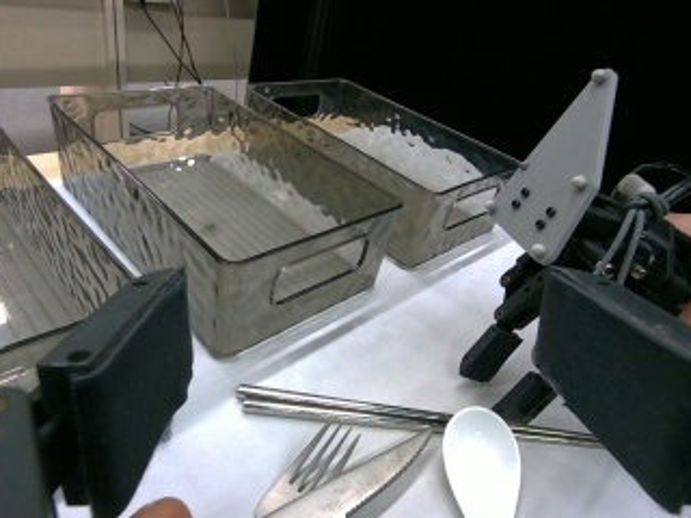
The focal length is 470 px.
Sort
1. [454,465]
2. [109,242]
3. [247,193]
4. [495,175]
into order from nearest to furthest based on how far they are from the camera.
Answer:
[454,465] < [109,242] < [495,175] < [247,193]

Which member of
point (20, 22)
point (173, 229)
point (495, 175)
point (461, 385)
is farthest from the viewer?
point (20, 22)

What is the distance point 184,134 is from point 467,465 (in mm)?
398

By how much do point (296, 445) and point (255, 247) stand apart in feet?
0.586

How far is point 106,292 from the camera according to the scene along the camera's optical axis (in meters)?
0.241

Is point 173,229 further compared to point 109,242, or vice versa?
point 109,242

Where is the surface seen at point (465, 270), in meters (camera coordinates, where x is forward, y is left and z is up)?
(0.427, -0.108, -0.011)

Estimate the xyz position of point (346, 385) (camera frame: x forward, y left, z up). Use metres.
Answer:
(0.289, 0.000, -0.078)

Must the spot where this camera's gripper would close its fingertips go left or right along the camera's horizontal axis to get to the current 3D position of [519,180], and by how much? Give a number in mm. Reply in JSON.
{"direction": "right", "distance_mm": 81}

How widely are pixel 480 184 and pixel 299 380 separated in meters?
0.235

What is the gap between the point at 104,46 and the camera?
1344mm

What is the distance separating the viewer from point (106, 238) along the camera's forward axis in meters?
0.353

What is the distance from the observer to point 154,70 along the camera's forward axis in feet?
4.935

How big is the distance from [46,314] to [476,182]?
333mm

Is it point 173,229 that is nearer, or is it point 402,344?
point 173,229

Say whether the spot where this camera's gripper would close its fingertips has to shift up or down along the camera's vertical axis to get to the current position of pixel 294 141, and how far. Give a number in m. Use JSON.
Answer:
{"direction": "up", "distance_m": 0.107}

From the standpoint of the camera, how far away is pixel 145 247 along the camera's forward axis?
30.7 cm

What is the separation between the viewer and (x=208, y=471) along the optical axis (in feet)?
0.740

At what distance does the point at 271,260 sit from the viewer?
0.258 m

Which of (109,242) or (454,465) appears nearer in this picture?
(454,465)

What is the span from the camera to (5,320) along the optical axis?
0.268 metres

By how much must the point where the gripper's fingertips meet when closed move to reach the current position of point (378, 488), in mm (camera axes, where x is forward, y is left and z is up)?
(110, -10, -103)

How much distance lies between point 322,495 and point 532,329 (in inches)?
9.16

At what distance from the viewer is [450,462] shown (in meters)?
0.245

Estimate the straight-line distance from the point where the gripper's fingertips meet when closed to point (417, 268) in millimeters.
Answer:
305

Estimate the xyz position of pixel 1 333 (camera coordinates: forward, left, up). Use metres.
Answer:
(0.260, 0.199, -0.043)

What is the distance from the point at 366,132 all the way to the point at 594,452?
1.394 ft
